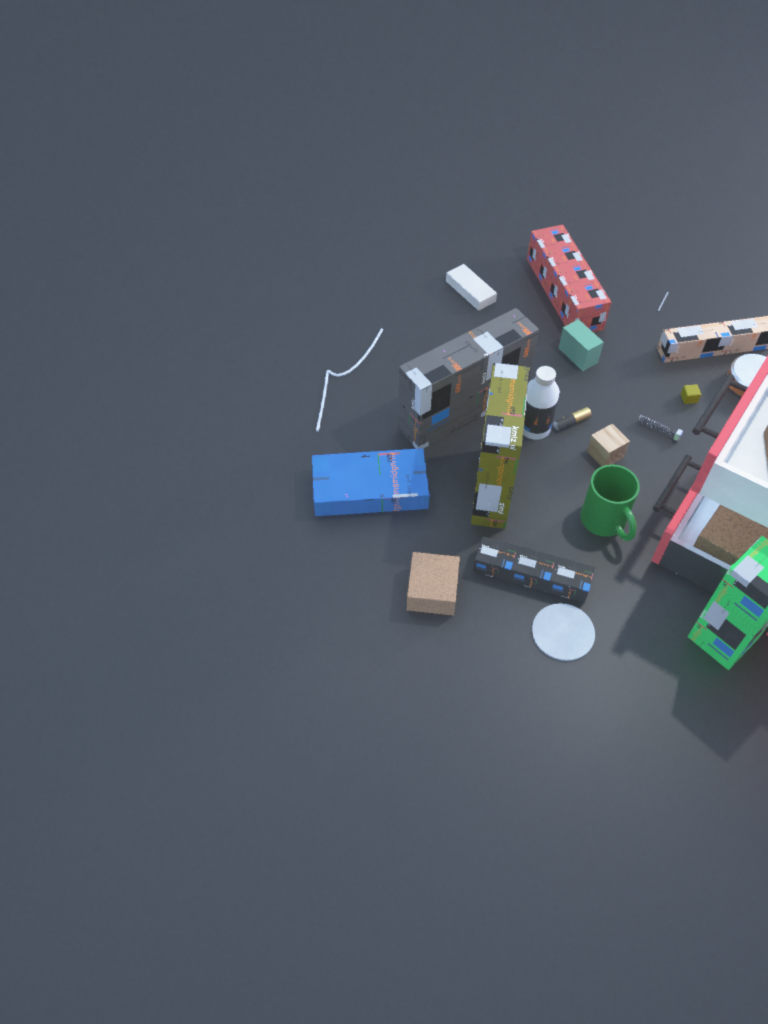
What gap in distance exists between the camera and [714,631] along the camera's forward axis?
4.163 feet

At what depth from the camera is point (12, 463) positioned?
1.506 m

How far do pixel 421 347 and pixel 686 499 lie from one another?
21.91 inches

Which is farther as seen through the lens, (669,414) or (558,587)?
(669,414)

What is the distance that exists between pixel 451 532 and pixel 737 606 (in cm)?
43.4

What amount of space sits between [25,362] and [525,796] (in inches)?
44.35

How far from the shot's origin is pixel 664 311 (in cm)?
170.1

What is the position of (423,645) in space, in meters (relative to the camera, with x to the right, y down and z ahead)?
(0.057, 0.192, 1.321)

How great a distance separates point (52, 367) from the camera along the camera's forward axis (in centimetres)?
162.5

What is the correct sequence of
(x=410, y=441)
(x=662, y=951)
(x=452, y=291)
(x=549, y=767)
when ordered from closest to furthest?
(x=662, y=951) < (x=549, y=767) < (x=410, y=441) < (x=452, y=291)

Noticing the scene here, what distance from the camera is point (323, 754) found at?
1.231 meters

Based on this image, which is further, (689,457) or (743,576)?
(689,457)

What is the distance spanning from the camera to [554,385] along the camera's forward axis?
1452 millimetres

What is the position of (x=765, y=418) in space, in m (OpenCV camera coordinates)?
(0.538, -0.132, 1.294)

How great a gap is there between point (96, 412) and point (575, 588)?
0.851 meters

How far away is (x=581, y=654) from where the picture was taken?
1.308 metres

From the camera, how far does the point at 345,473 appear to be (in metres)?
1.445
